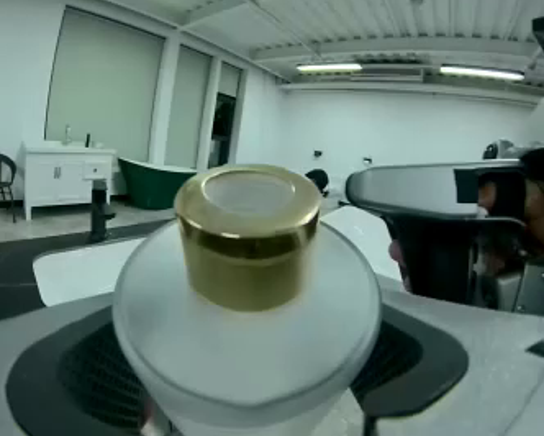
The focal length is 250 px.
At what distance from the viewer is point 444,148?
12.751 ft

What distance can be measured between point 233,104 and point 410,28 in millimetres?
3361

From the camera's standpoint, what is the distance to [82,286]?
1.540 feet

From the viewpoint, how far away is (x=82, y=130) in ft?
8.105

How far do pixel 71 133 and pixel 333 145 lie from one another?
4.654 meters

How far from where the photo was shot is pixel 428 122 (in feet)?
12.860

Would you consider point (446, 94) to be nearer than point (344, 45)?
No

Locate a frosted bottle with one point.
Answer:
(246, 315)

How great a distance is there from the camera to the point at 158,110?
3192mm

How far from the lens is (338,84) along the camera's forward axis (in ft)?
14.153

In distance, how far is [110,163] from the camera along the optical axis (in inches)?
97.99

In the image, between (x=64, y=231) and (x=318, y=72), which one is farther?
(x=318, y=72)

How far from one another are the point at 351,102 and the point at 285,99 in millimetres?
1578

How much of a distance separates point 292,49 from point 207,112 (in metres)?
1.838

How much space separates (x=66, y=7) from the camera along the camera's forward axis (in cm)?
165.0

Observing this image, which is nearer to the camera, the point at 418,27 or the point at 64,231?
the point at 64,231

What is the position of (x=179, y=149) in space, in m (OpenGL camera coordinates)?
(-1.563, 1.125, -3.864)

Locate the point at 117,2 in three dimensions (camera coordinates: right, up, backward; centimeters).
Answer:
(-183.7, 252.3, -190.4)
